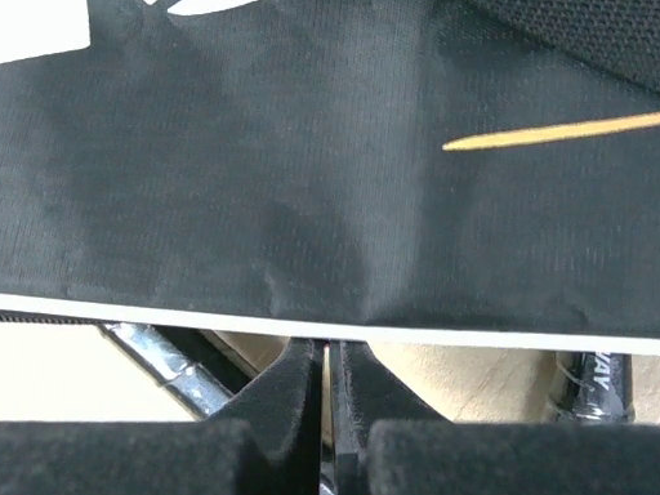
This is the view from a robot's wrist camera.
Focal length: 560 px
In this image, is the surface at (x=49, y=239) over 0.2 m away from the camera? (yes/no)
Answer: No
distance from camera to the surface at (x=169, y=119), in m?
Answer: 0.135 m
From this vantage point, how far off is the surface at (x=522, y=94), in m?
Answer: 0.124 m
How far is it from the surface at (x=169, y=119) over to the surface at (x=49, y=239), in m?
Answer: 0.040 m
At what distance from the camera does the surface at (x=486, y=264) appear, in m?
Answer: 0.119 m
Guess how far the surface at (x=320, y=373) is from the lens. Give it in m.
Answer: 0.101 m
